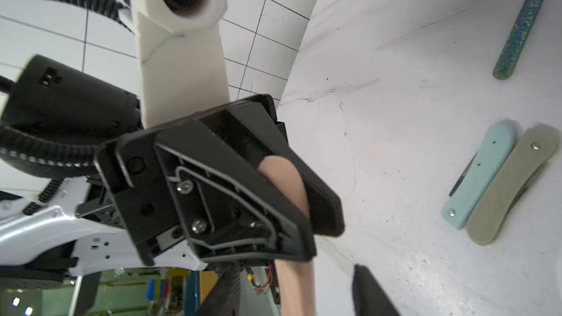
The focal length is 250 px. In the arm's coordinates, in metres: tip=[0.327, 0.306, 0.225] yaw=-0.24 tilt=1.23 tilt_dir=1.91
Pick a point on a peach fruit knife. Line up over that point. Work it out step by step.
Peach fruit knife: at (294, 296)
Where the gripper would land: (304, 280)
Gap right in the picture: about -0.014 m
Gap up in the picture: about -0.006 m
Picture right, in the arm's axes = (cos(yaw), sin(yaw)) = (cos(-0.24), sin(-0.24)) = (0.971, -0.238)
Picture up, in the arm's axes = (-sin(yaw), cos(yaw)) = (0.238, 0.971)
Move = gap right * picture right + gap up * picture up = -0.014 * (0.971, -0.238) + (-0.006) * (0.238, 0.971) = (-0.015, -0.002) m
Goal = tip + move = (0.327, 0.306) + (-0.015, -0.002) = (0.312, 0.304) m
Distance to move = sqrt((-0.015)^2 + (-0.002)^2) = 0.015 m
Lined up already (within 0.02 m)? 0.015 < 0.02, so yes
